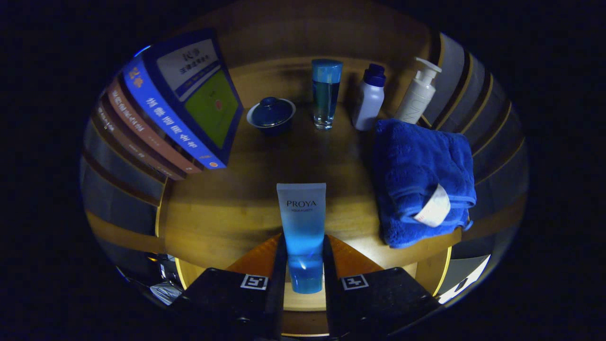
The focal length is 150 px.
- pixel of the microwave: Not in frame
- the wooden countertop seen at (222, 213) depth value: 19 centimeters
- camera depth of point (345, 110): 26 centimeters
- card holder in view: No
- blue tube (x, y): (303, 232)
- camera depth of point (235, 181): 21 centimeters
